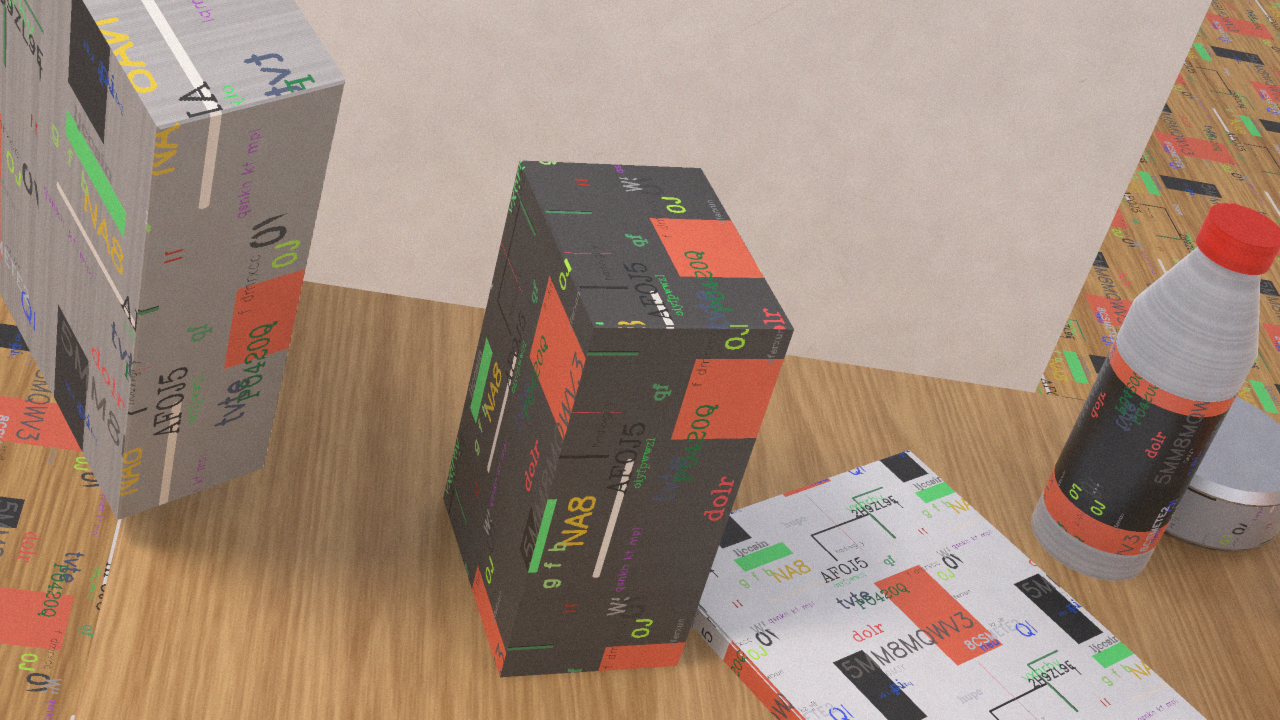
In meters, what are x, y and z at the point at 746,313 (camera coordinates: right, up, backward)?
(0.034, 0.015, -0.596)

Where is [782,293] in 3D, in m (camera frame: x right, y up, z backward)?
(0.099, 0.046, -1.291)

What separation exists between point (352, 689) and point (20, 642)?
106.9 centimetres

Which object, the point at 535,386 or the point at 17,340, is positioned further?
the point at 17,340

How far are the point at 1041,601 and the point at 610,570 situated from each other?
204 mm

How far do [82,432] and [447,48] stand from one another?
0.550 metres

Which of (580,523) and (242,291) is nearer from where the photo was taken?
(242,291)

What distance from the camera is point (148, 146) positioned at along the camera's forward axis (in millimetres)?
511

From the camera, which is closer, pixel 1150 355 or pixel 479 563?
pixel 479 563

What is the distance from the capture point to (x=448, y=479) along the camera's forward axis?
0.723 m

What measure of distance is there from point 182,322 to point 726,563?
24.5cm

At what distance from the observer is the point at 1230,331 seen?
719mm

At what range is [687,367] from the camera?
594 millimetres

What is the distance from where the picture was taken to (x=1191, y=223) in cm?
276.0

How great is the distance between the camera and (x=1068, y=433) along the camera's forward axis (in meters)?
0.870

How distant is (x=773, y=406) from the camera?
2.731 feet

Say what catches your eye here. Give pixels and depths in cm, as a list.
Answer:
- bottle (1158, 401): 73.5 cm

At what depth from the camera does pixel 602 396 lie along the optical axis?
23.25 inches
